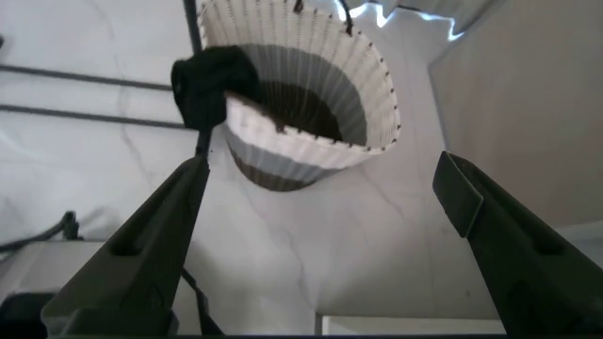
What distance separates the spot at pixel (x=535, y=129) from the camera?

89.0 cm

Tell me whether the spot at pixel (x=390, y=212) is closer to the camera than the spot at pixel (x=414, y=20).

yes

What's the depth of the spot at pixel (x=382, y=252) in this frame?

101.4 cm

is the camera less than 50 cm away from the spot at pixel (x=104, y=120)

no

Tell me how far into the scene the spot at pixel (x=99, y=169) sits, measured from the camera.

93.7 cm

